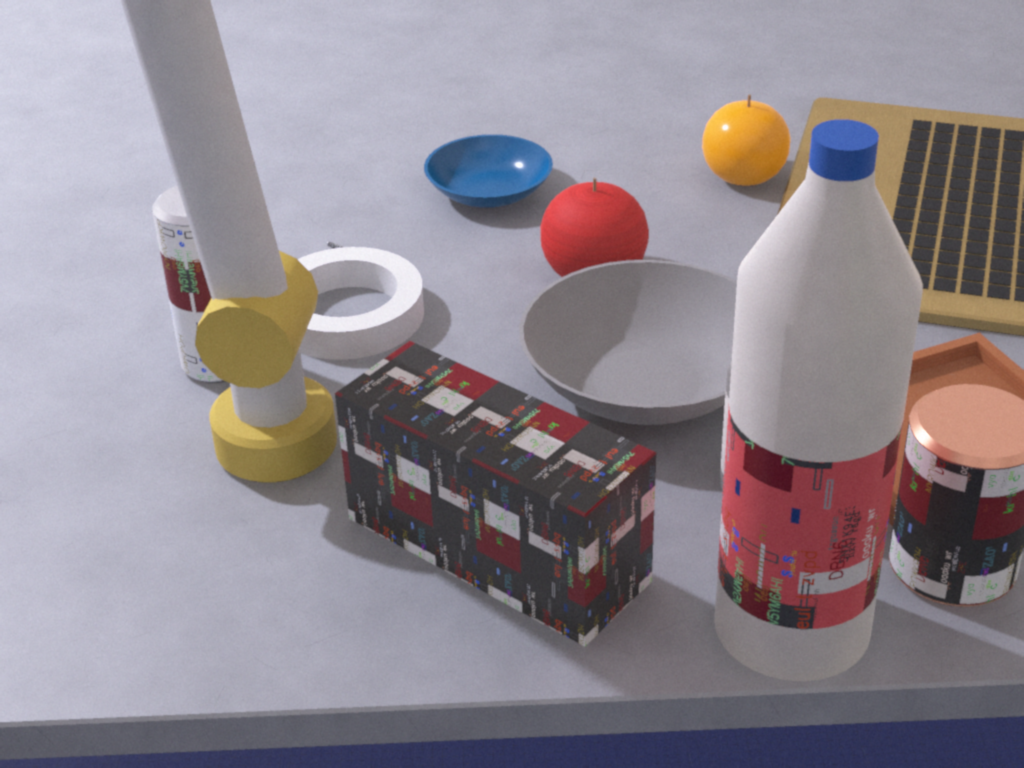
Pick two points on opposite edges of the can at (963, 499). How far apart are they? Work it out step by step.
Actual span ≈ 12.6 cm
Edge pixels: (947, 604), (981, 385)
Span in the image = √((981 − 947)² + (604 − 385)²) = 222 px
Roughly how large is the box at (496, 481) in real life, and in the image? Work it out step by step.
Actual span ≈ 20.9 cm
Edge pixels: (335, 394), (652, 566)
Span in the image = √((652 − 335)² + (566 − 394)²) = 361 px
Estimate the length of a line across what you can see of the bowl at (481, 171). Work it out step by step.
Actual span ≈ 10.3 cm
Edge pixels: (424, 171), (550, 171)
Span in the image = 550 − 424 = 126 px
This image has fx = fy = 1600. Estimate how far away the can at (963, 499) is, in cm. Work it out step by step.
Depth = focal length × actual span / span in the image = 1600 × 12.6 / 222 = 90.8 cm
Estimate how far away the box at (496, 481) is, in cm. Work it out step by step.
Depth = focal length × actual span / span in the image = 1600 × 20.9 / 361 = 92.6 cm
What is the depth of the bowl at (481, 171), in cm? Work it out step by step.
Depth = focal length × actual span / span in the image = 1600 × 10.3 / 126 = 130.8 cm
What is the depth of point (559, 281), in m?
1.120
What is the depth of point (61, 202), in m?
1.321
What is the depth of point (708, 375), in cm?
109.6
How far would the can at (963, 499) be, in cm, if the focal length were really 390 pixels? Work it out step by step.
Depth = focal length × actual span / span in the image = 390 × 12.6 / 222 = 22.1 cm
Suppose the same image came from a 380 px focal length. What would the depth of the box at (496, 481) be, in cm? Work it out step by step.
Depth = focal length × actual span / span in the image = 380 × 20.9 / 361 = 22.0 cm
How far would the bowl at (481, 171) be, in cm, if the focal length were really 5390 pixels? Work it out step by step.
Depth = focal length × actual span / span in the image = 5390 × 10.3 / 126 = 440.6 cm
